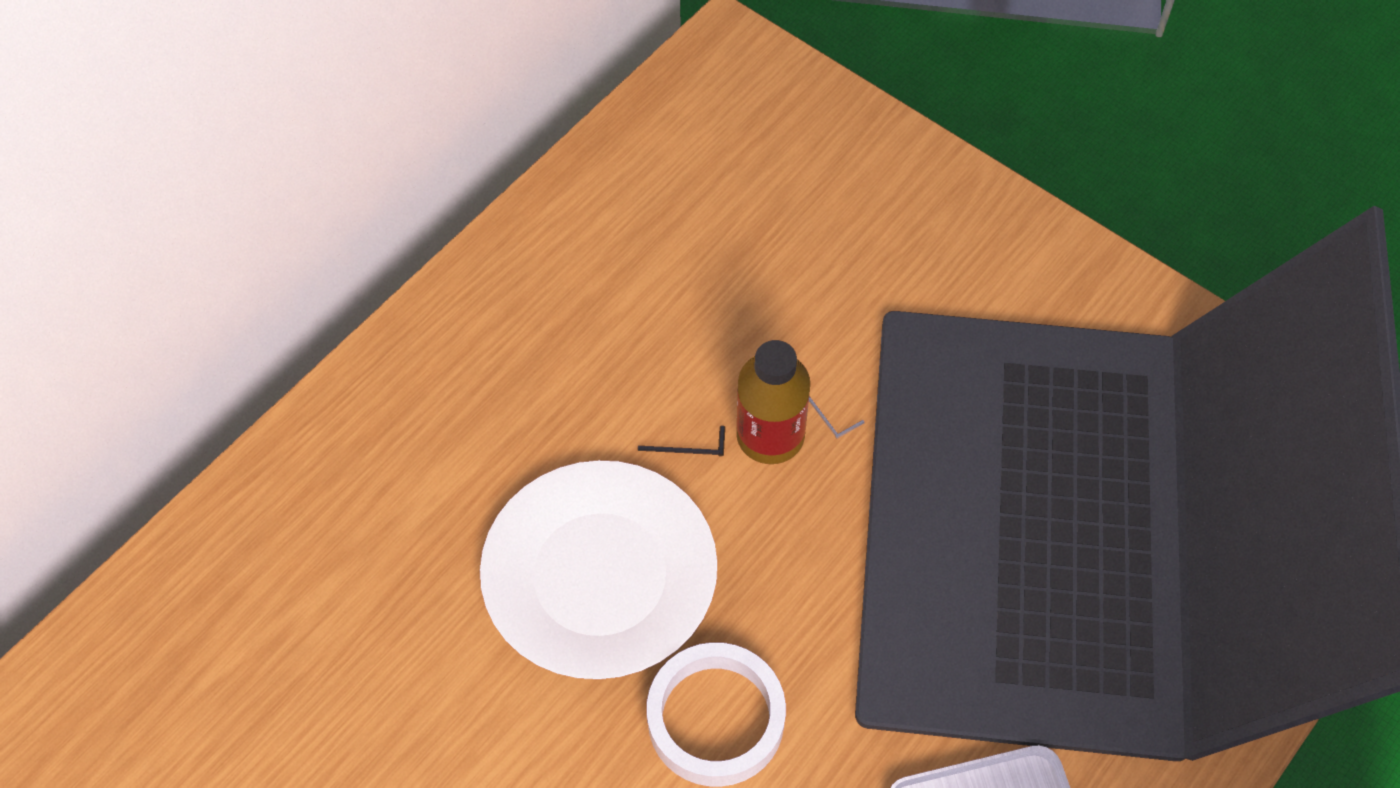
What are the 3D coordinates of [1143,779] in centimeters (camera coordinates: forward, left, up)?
(118.5, -30.8, -26.8)

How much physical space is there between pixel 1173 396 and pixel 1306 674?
28.7 cm

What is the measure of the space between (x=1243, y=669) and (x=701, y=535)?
39.0 centimetres

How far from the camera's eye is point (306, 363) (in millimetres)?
1453

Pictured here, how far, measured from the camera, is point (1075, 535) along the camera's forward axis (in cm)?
126.3

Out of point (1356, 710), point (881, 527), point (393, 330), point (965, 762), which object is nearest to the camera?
point (965, 762)

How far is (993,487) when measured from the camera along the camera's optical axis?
50.50 inches

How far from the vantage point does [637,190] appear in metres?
1.43

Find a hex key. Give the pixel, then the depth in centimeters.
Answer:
(828, 423), 132.0 centimeters

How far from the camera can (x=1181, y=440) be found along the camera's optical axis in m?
1.29

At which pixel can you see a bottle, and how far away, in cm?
[772, 404], 123.3 cm

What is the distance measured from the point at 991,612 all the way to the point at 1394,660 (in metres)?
0.29

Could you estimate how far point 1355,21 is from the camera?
8.701ft

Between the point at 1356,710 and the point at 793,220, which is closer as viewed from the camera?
the point at 793,220

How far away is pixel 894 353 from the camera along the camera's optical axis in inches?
52.77

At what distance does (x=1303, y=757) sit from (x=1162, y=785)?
100.1 cm

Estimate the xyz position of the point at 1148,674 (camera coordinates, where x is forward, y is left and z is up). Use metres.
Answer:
(1.210, -0.318, -0.199)

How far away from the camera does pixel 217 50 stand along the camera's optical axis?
1.13 metres

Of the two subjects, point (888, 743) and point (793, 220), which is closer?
point (888, 743)
